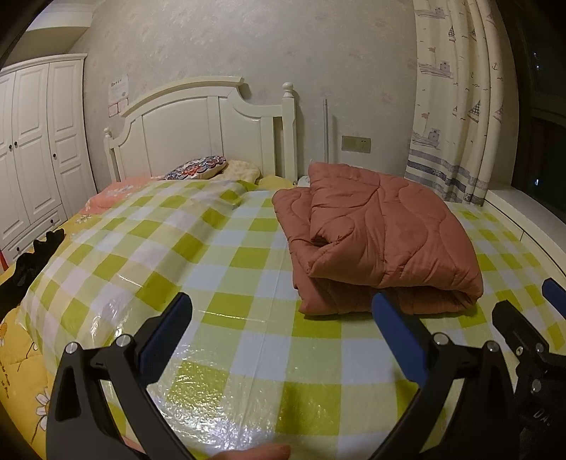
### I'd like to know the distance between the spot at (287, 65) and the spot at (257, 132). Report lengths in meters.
0.445 m

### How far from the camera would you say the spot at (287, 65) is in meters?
0.974 m

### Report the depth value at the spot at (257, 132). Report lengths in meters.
1.165 m

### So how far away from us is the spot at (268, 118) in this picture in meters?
1.111 m

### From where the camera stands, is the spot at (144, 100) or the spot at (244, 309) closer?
The spot at (244, 309)

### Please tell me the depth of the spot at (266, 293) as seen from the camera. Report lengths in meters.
0.293 m

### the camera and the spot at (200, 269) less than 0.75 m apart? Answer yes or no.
Yes

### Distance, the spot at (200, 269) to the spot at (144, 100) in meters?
1.483 m

